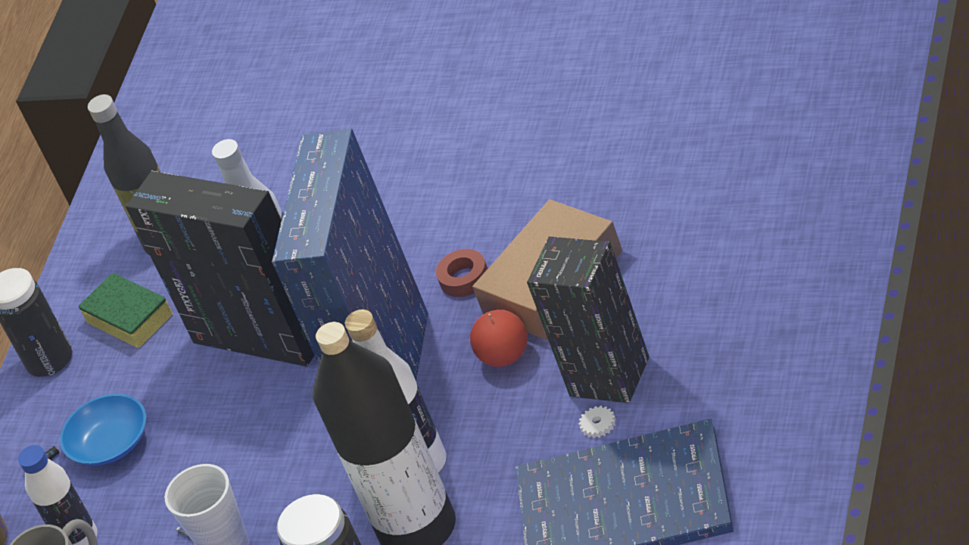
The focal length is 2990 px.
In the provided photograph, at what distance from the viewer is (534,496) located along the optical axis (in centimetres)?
318.7

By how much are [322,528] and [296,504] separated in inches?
1.95

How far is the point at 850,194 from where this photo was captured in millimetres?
3395

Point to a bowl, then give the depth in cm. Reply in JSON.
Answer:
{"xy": [103, 429], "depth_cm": 345.2}

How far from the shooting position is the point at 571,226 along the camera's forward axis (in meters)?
3.409

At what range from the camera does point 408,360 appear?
132.06 inches

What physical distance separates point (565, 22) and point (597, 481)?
2.554 feet

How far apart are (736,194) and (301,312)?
0.570 m

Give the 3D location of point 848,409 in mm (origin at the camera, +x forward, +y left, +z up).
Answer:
(3173, -386, -146)

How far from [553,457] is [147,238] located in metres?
0.542

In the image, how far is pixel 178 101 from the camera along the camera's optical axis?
3.840m

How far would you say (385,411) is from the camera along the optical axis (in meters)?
3.048

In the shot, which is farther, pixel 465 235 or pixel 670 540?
pixel 465 235

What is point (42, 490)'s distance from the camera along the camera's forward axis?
3.261 m

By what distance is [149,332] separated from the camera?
3.539m

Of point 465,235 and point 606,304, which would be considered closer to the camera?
point 606,304

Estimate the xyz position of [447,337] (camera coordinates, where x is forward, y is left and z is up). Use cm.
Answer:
(341.0, 4.3, -7.5)

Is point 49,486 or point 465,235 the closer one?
point 49,486
